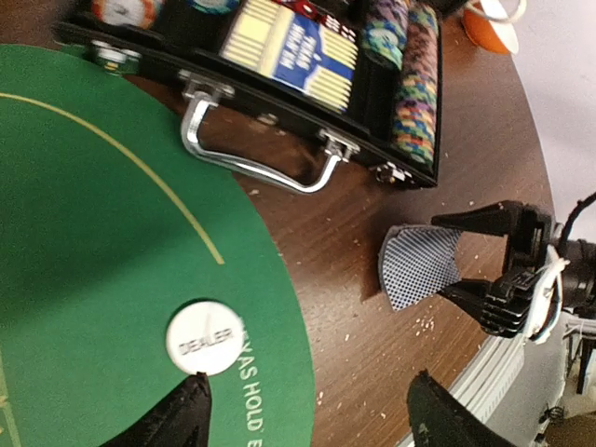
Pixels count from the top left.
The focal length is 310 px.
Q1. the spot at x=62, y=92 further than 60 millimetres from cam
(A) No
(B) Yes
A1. B

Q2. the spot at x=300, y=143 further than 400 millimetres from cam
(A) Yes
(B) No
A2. B

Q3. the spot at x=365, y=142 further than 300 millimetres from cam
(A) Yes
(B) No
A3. B

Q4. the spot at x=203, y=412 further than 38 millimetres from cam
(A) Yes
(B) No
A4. A

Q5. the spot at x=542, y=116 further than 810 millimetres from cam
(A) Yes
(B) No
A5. B

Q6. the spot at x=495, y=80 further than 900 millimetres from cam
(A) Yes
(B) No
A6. B

